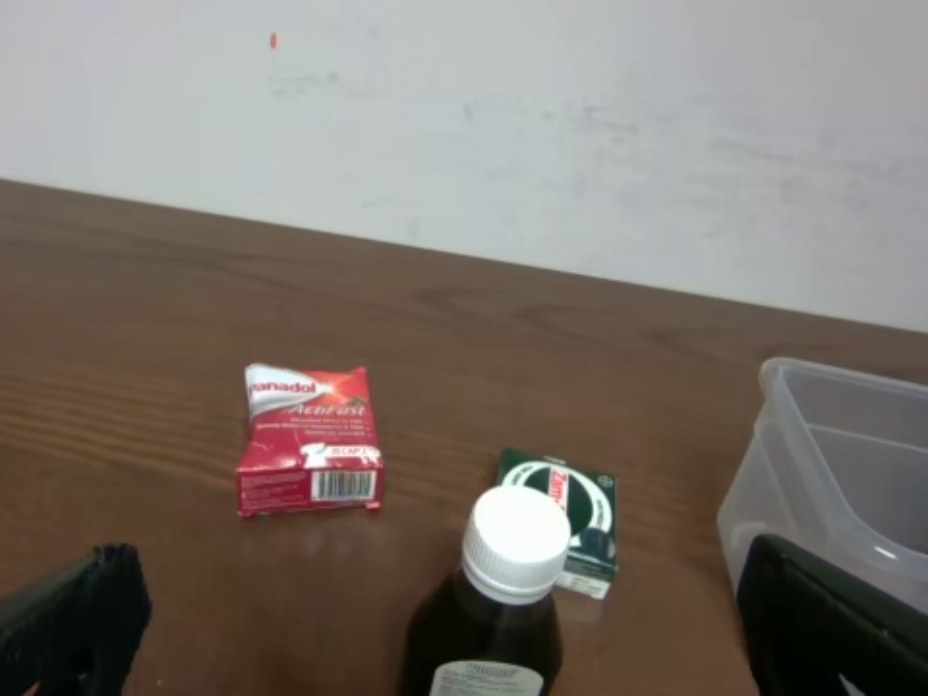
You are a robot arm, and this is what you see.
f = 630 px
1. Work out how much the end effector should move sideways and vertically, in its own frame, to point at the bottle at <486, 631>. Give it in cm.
right 2 cm, down 8 cm
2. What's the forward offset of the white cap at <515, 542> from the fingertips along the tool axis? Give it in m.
0.06 m
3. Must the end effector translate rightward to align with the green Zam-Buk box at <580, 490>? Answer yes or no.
yes
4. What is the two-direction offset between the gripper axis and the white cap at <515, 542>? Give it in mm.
right 25 mm, down 53 mm
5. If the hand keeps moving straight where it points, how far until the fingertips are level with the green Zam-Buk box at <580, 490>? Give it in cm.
18 cm
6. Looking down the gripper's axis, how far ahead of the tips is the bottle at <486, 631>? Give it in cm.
6 cm
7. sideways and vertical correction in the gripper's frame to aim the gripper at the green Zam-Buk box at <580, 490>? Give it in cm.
right 8 cm, down 13 cm
